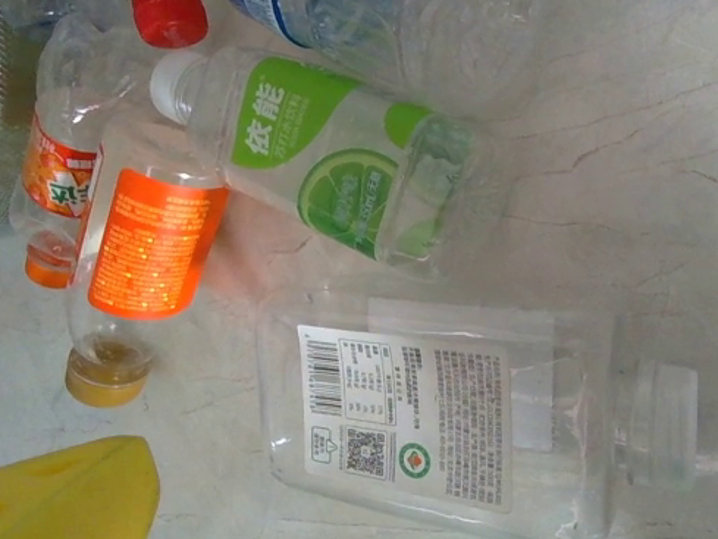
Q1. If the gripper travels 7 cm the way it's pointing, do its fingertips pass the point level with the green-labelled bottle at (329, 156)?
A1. no

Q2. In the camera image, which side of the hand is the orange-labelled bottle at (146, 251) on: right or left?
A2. left

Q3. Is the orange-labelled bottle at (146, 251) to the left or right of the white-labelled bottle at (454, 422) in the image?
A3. left

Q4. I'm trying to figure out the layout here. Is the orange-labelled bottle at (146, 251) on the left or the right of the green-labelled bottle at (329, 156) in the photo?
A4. left

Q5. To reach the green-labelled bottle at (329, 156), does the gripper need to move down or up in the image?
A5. up

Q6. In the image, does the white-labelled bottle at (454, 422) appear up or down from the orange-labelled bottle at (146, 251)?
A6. down

